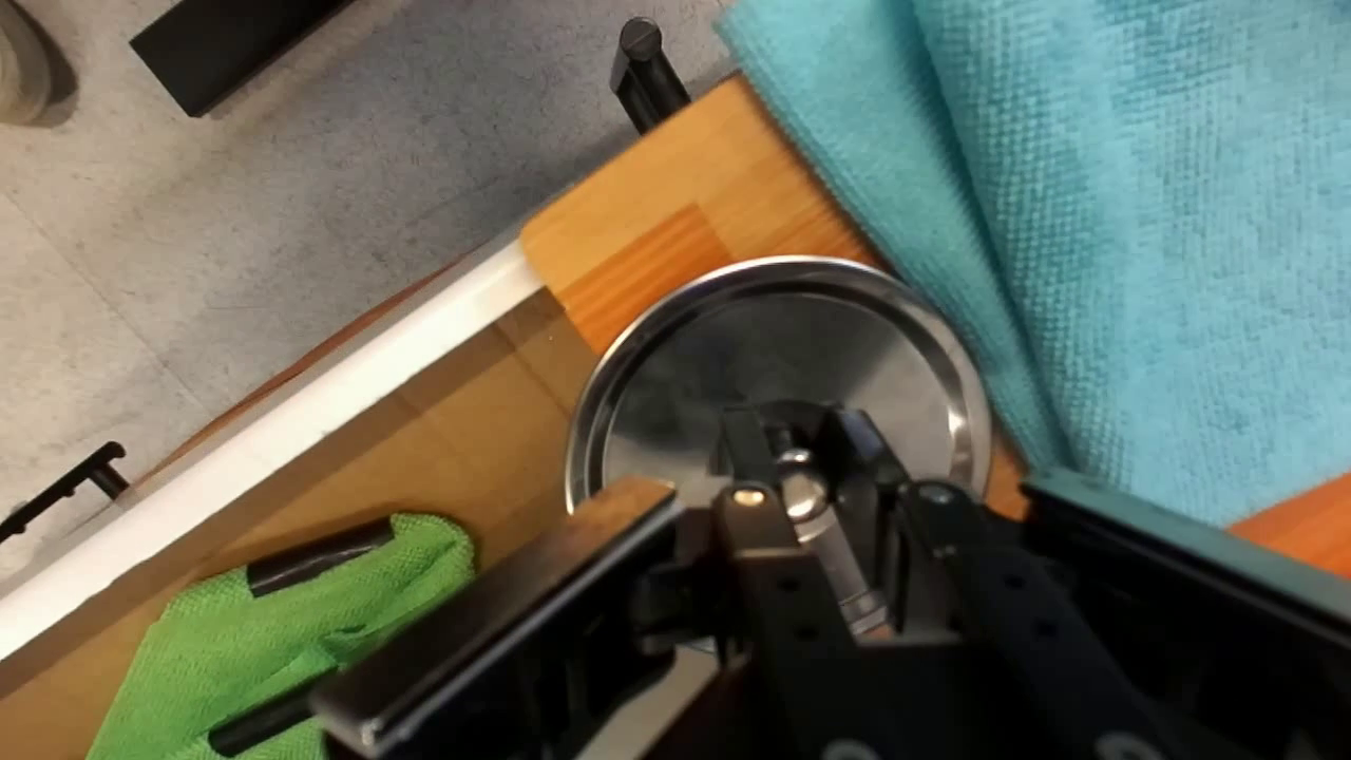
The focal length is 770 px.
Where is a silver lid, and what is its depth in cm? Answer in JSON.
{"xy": [790, 328], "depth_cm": 17.0}
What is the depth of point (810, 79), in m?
0.150
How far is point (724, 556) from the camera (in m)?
0.110
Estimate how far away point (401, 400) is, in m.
0.257
